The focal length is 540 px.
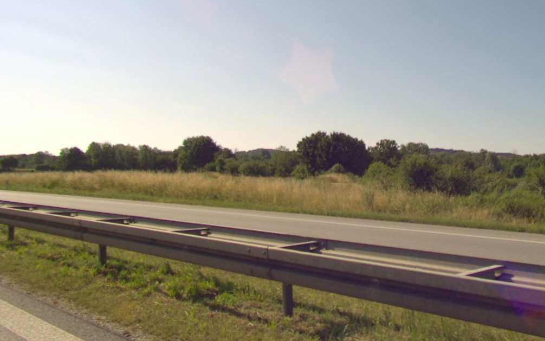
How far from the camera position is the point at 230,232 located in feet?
43.8

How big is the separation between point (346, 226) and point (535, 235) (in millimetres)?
5198

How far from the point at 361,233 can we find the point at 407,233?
1209 mm

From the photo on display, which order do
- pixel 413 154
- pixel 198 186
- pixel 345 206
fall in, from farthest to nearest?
pixel 198 186, pixel 413 154, pixel 345 206

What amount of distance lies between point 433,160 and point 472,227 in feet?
48.4

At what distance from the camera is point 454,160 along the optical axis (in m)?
28.6

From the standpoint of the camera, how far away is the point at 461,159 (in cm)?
2871

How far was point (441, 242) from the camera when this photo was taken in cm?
1157

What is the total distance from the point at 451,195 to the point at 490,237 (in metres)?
13.3

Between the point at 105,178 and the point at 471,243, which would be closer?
the point at 471,243

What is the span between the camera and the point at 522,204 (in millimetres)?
23919

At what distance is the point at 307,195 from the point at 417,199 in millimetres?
7189

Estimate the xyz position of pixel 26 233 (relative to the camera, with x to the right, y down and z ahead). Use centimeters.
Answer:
(-520, 131, 1249)

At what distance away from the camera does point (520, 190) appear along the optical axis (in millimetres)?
26025

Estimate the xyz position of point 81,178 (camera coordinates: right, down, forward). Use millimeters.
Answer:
(-16401, 662, 50098)

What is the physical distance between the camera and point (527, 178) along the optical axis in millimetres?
26804

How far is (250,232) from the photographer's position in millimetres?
13647

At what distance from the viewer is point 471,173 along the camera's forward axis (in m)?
28.2

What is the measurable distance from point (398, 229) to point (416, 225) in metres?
1.78

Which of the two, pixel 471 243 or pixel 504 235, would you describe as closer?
pixel 471 243

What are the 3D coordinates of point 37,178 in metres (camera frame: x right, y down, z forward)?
(-23.98, 0.72, 60.05)

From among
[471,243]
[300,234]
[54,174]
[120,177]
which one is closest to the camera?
[471,243]

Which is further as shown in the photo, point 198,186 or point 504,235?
point 198,186
